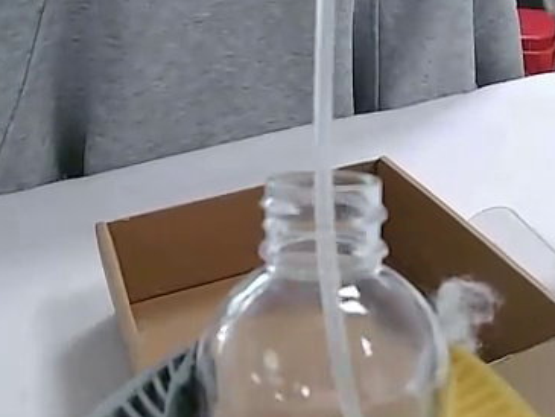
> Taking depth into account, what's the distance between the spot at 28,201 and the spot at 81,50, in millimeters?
104 millimeters.
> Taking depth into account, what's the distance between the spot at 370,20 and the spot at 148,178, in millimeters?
201 millimeters.
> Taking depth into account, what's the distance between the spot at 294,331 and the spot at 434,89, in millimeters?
464 millimeters.
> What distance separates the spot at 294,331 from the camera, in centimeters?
10 centimeters.
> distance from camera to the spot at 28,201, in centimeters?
46 centimeters.
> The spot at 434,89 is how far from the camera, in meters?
0.53 meters.
